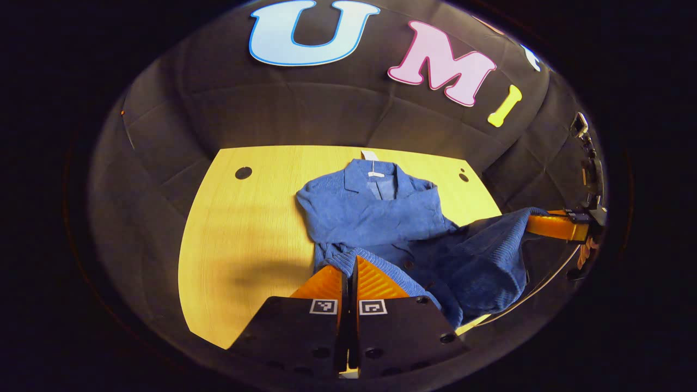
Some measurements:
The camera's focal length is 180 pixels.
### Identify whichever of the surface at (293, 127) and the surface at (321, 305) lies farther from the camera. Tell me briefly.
The surface at (293, 127) is deeper.

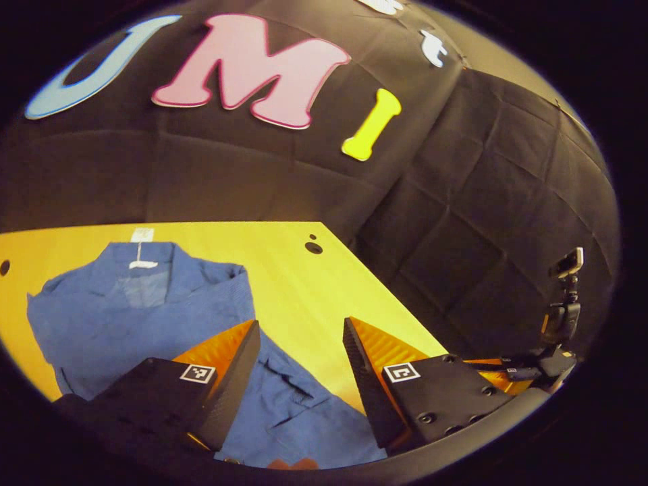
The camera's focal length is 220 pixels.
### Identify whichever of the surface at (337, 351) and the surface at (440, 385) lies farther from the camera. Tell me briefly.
The surface at (337, 351) is deeper.

